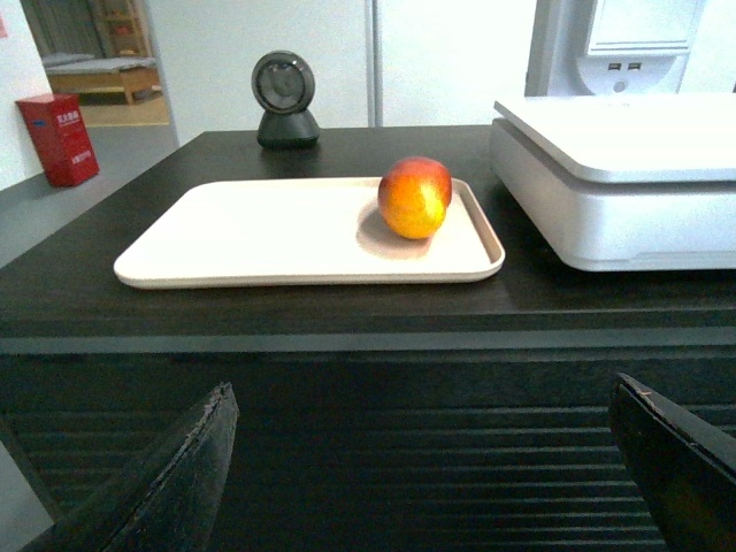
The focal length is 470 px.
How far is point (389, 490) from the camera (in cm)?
38.7
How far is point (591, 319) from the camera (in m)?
0.31
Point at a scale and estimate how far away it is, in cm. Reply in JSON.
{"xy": [621, 196], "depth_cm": 29.6}
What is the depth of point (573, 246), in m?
0.32
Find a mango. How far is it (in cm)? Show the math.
Pixel: (414, 197)
Edge pixels: (380, 186), (448, 208)
Size in pixels = √((448 - 380)² + (208 - 186)²) = 71 px
Physical size ≈ 6.1 cm
Distance = focal length × physical size / size in pixels = 470 × 6.1 / 71 = 40.4 cm
